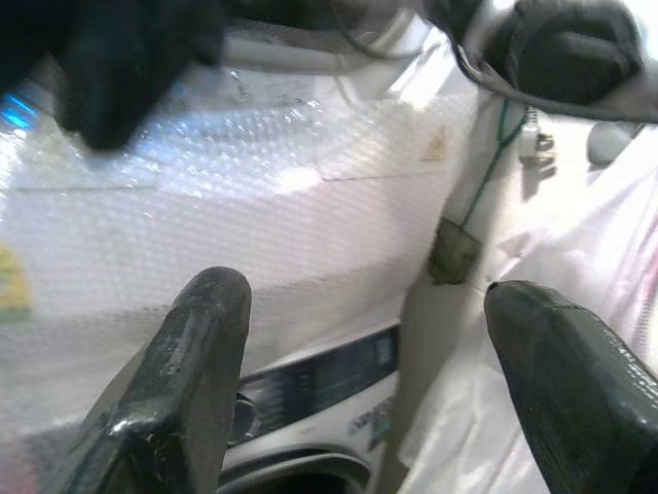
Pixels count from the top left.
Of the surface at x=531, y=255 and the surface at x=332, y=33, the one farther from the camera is the surface at x=531, y=255.
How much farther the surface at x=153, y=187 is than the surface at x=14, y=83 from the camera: 58 millimeters.
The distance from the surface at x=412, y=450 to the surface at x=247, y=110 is 640 millimeters.
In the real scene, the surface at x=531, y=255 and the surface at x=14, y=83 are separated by 500 millimeters, point to point.
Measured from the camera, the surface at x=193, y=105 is 318 millimeters away.
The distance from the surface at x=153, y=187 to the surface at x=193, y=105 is 72 millimeters.
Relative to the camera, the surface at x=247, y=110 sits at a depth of 345 millimeters.
